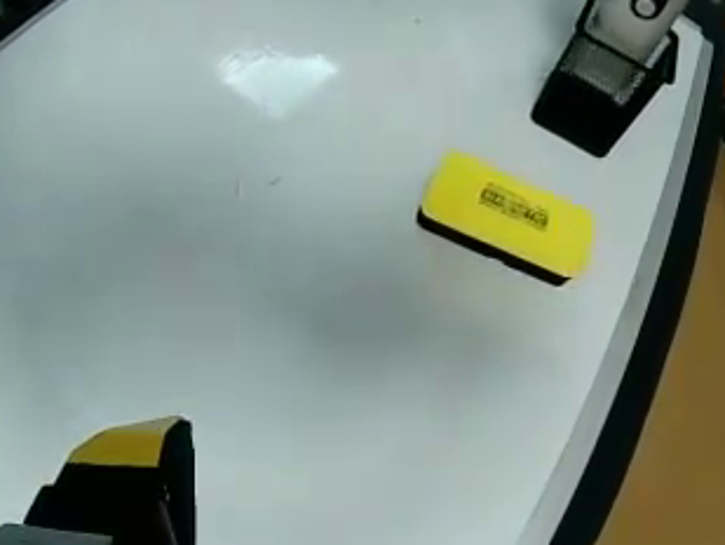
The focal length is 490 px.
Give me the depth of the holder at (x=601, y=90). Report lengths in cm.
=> 30.7 cm
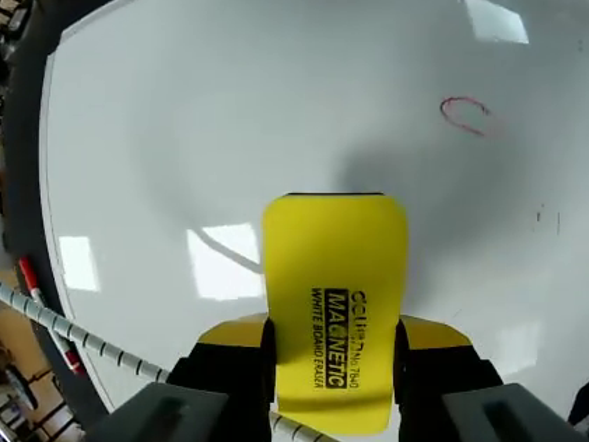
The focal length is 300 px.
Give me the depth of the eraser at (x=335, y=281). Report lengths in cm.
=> 9.1 cm
